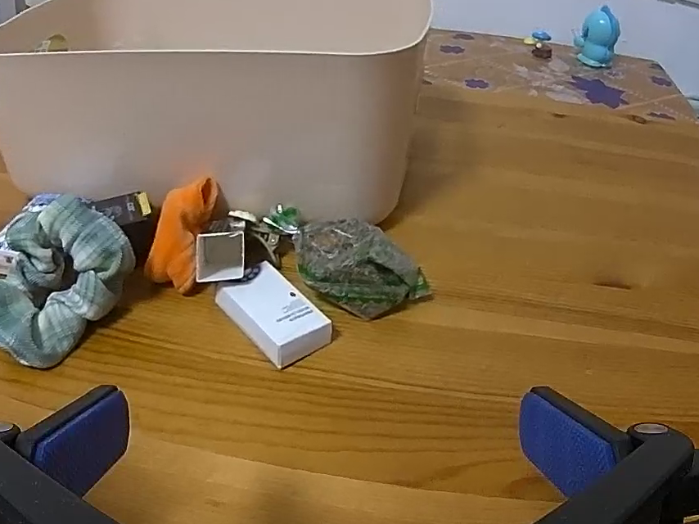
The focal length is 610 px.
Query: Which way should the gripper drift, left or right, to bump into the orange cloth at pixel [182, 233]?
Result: left
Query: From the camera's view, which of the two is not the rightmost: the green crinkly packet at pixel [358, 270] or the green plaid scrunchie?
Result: the green plaid scrunchie
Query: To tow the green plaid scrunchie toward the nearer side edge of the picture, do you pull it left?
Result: yes
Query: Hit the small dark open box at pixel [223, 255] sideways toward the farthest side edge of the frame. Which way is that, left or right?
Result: right
